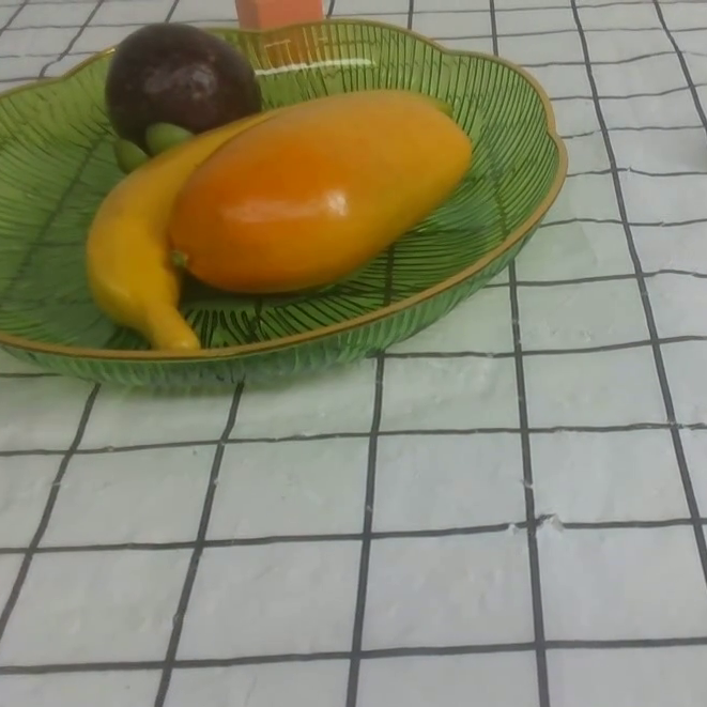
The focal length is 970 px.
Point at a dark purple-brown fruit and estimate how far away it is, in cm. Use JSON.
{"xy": [179, 78], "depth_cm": 38.9}
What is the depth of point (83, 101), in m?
0.437
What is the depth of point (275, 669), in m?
0.251
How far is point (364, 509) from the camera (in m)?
0.290
